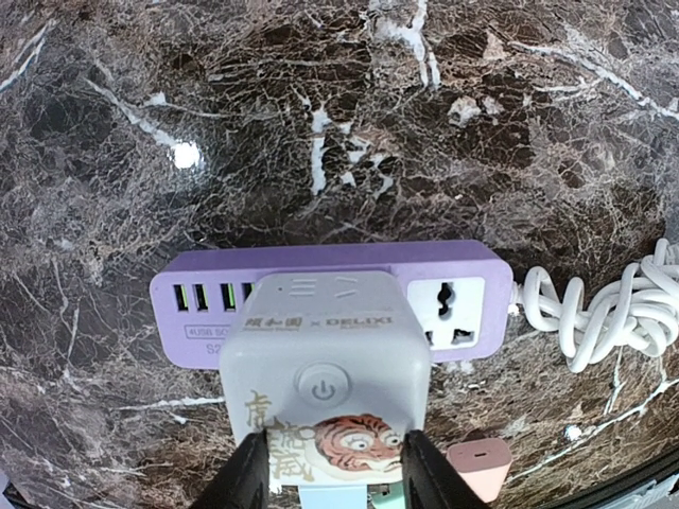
Question: Which word wrongly describes where the white adapter block @ <326, 355> is relative to the purple power strip, left or right?
Answer: left

Question: Would a person facing the camera see the purple power strip to the right of the white adapter block @ <326, 355>?
Answer: yes

Question: A rangefinder aimed at the white adapter block @ <326, 355> accidentally measured the purple power strip instead. Is the resulting reading for the white adapter block @ <326, 355> too high or too low?
Answer: too high

